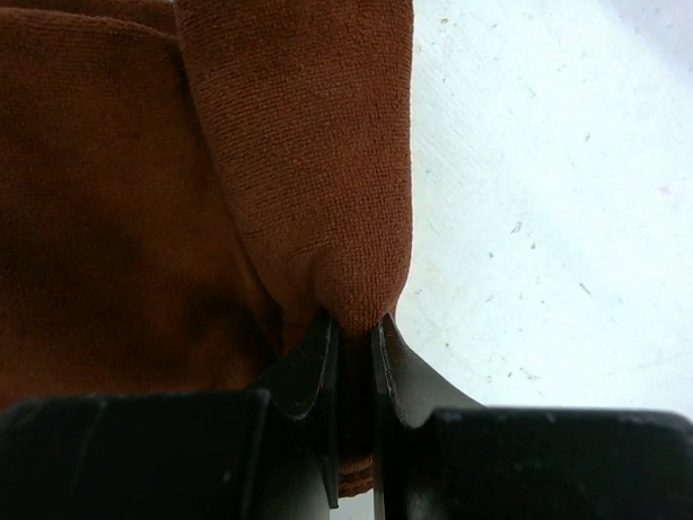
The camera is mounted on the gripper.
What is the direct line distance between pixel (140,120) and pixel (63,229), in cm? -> 4.4 cm
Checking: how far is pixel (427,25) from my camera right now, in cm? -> 18.6 cm
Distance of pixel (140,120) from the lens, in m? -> 0.149 m
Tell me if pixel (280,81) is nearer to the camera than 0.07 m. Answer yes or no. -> No
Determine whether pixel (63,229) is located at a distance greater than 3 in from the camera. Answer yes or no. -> Yes
